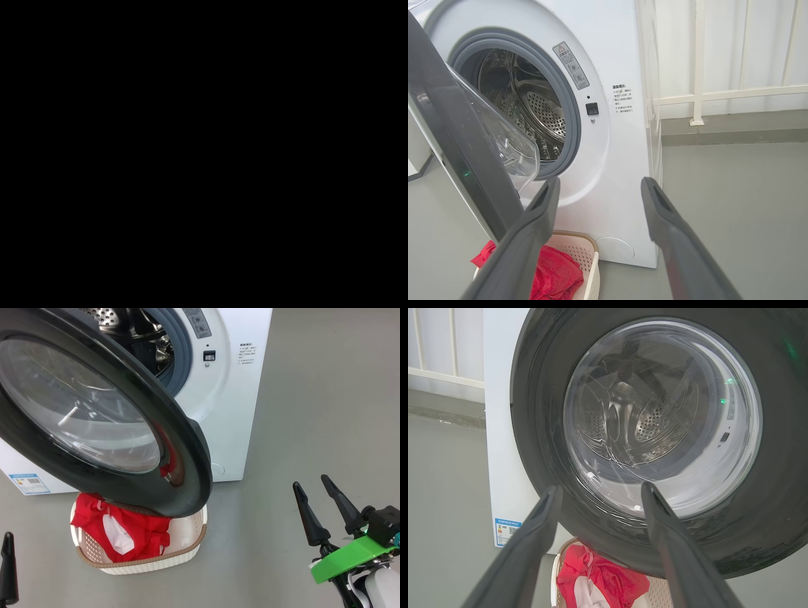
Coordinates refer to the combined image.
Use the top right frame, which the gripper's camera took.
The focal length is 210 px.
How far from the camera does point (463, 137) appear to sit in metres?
0.161

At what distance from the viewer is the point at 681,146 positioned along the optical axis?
108.2 centimetres

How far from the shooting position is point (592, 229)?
485 mm

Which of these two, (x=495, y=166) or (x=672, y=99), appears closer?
(x=495, y=166)

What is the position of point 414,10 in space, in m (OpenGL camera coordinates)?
(-0.343, 0.248, -0.319)

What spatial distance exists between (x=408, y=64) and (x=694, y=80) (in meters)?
1.045

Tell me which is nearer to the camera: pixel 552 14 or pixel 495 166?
pixel 495 166

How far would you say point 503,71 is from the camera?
0.612 meters

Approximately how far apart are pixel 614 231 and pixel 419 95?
427 mm

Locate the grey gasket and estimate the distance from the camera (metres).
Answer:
[573, 125], 0.380 metres

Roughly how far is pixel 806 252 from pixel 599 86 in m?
0.626

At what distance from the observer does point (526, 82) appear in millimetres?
655

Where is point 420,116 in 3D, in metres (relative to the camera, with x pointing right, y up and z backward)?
(-0.146, 0.026, -0.145)

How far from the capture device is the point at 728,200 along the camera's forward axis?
2.301 feet

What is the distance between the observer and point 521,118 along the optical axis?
0.700 m

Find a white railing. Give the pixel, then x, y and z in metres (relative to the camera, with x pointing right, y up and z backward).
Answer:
(699,62), at (0.394, 0.377, -0.905)

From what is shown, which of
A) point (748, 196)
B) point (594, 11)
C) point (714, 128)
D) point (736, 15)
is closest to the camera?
point (594, 11)

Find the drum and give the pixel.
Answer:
(536, 109)

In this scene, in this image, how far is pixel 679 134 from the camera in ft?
3.412

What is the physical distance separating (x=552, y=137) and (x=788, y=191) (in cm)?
81.3
